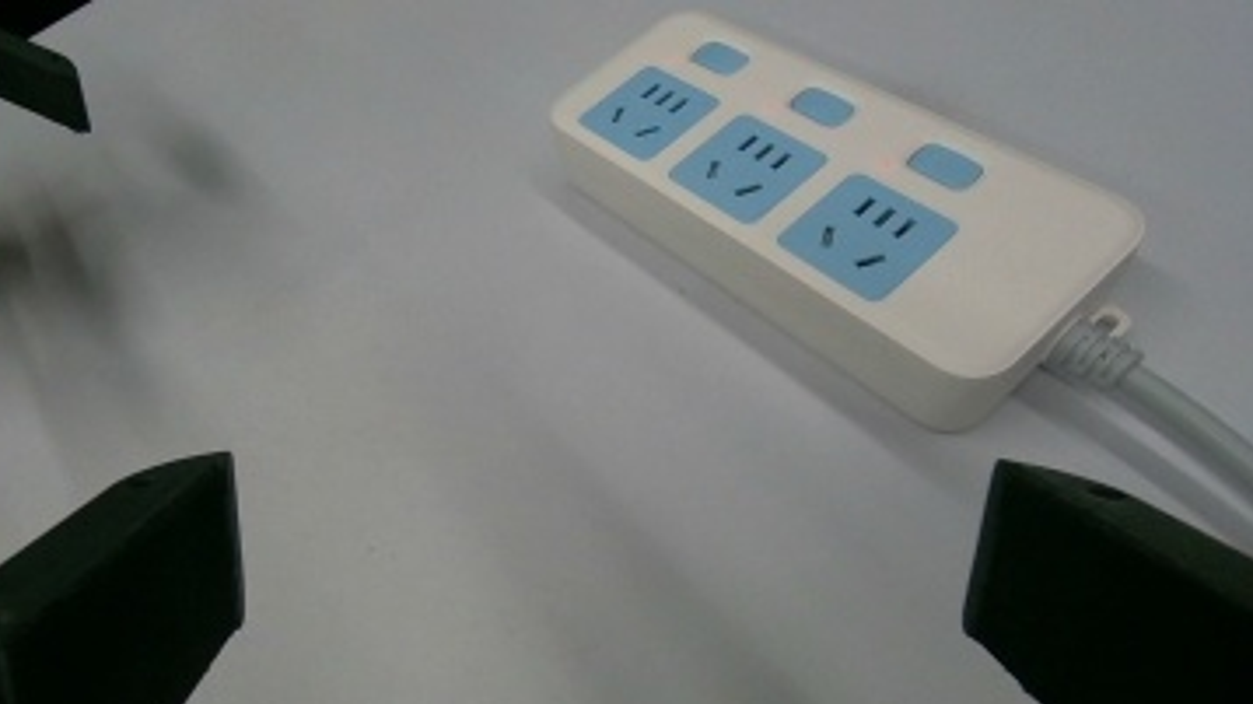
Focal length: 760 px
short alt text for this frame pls Power strip on a pale surface between gripper jaws
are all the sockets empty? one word Yes
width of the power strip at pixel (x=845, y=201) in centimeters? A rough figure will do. 7cm
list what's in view A white and blue power strip with a grey cord on a pale surface, black gripper jaws at the lower corners, and a dark object at the upper left.
